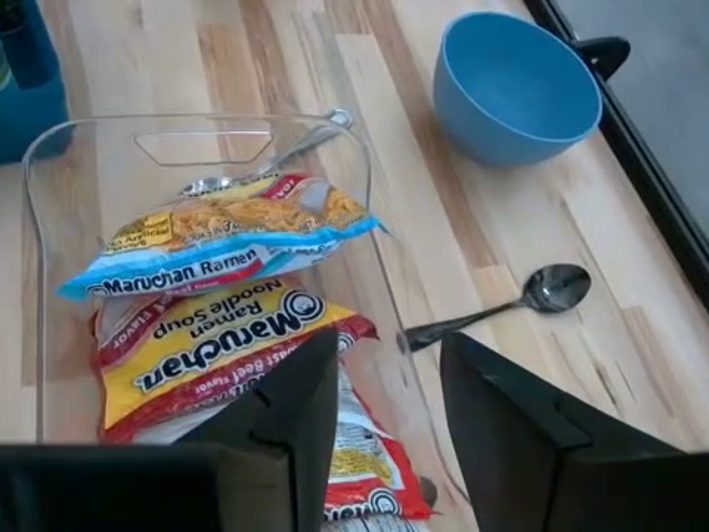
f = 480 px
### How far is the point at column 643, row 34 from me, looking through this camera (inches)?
97.8

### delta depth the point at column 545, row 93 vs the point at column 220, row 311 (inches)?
8.3

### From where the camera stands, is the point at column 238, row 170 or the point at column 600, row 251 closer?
point at column 238, row 170

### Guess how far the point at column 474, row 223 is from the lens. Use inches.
16.2

